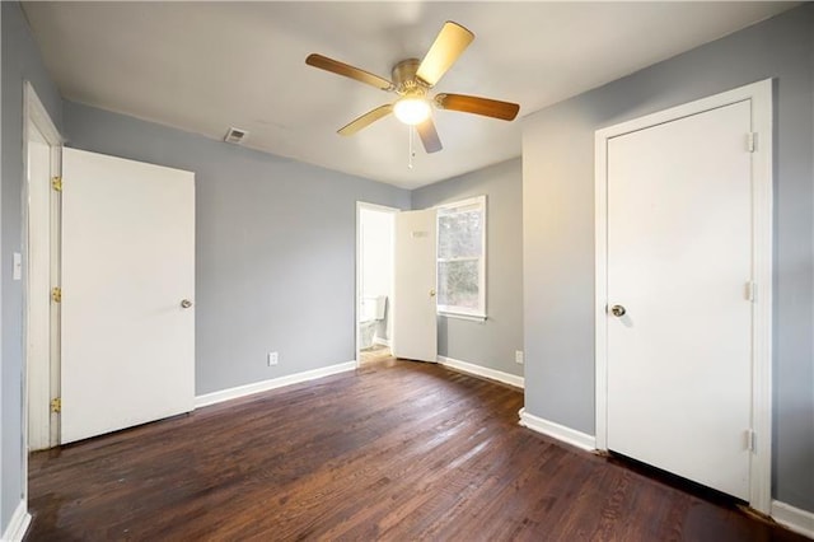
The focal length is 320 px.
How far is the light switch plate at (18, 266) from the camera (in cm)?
148.2
